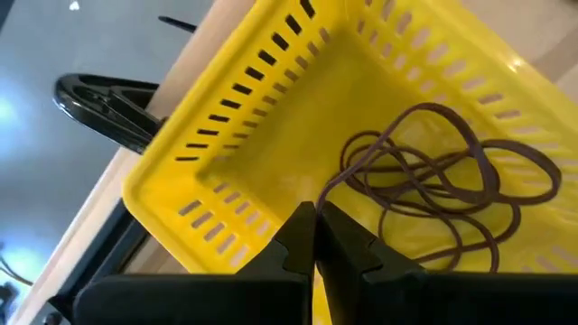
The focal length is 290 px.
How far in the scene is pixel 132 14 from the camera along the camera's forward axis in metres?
1.074

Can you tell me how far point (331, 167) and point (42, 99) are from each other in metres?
1.559

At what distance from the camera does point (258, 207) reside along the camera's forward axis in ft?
0.484

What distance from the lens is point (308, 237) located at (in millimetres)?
75

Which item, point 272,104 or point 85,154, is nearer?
point 272,104

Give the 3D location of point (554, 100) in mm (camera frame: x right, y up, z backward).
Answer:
(65, 16, -71)

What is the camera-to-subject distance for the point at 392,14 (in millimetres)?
90

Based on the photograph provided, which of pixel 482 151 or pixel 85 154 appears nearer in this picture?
pixel 482 151

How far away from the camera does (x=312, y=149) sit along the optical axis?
0.459 ft

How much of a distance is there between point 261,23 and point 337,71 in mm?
53

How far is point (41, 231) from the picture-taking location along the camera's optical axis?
53.81 inches

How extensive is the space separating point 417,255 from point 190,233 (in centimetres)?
10.4

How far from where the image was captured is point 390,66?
0.121m

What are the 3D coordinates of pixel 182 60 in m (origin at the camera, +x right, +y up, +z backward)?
(-0.055, 0.054, -0.149)

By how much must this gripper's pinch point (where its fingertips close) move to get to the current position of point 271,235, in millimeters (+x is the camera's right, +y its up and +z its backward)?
(-19, -15, -31)

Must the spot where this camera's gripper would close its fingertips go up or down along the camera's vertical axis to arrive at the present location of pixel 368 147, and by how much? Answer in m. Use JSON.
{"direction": "up", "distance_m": 0.027}

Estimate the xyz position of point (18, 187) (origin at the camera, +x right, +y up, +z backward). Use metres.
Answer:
(-1.269, -0.105, -1.349)

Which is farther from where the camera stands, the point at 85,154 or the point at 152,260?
the point at 85,154

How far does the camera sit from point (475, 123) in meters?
0.107

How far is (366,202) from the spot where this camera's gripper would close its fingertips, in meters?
0.039

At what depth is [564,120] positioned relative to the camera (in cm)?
7.1

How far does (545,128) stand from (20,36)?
1723 mm

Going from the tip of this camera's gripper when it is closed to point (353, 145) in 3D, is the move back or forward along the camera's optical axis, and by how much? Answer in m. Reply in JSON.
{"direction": "forward", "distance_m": 0.026}

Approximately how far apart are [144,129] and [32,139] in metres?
1.581

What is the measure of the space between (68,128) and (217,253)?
1454 mm

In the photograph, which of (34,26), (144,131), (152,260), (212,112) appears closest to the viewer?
(212,112)

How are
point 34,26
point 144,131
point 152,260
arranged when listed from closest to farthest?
point 144,131 < point 152,260 < point 34,26
